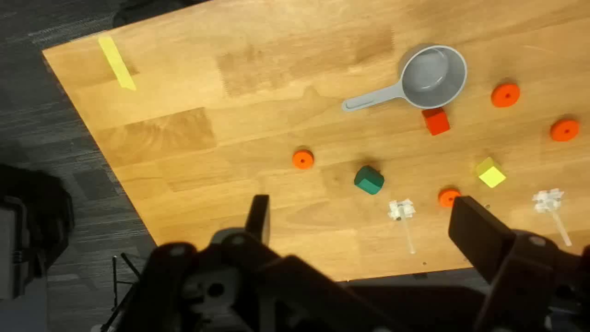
gripper opening for the green block @ column 369, row 180 (meters)	0.048
